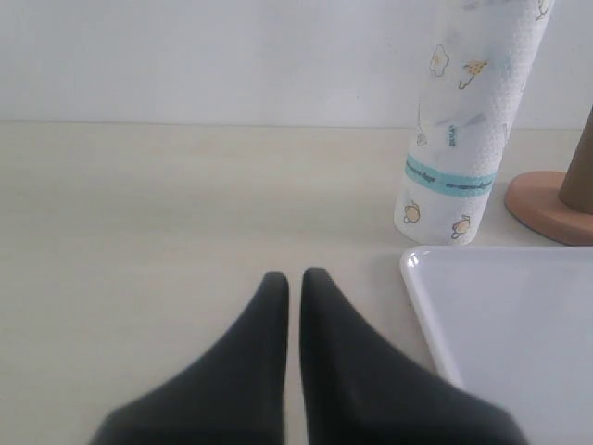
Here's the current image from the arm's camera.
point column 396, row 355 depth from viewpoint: 78 mm.
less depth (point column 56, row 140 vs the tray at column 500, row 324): The tray at column 500, row 324.
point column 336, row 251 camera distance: 421 mm.
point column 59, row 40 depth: 597 mm.
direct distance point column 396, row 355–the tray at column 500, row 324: 314 mm.
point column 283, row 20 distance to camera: 594 mm.
